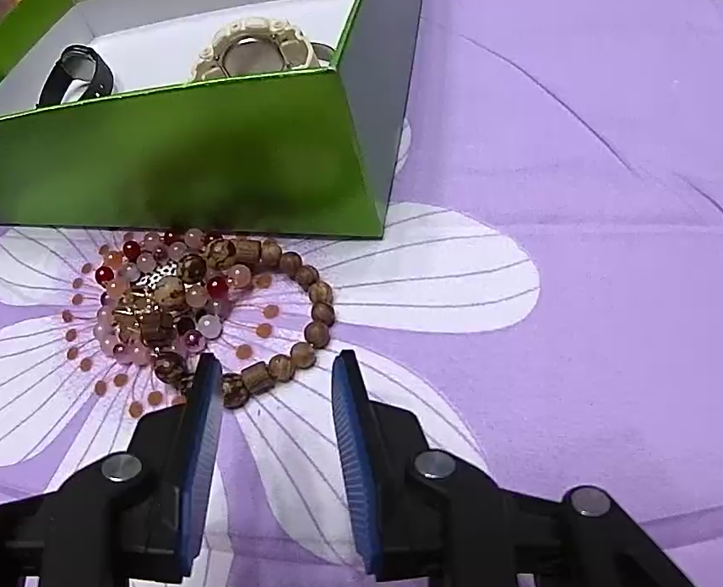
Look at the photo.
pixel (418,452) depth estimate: 0.09 m
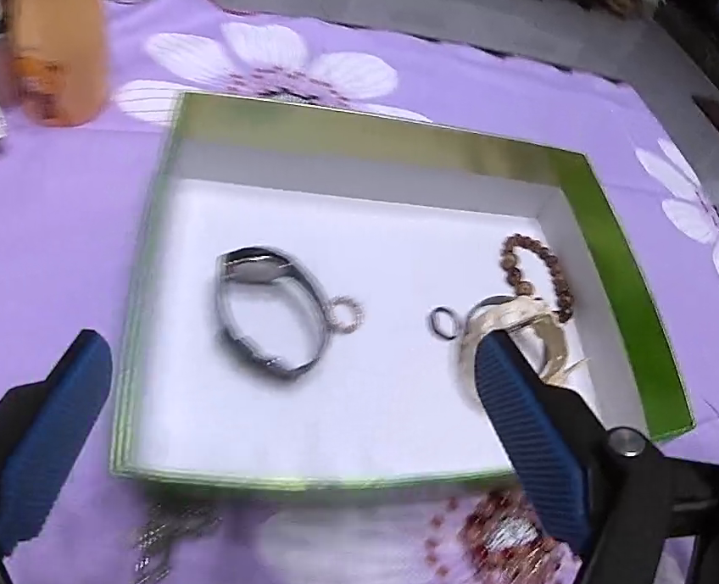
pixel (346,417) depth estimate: 0.27 m
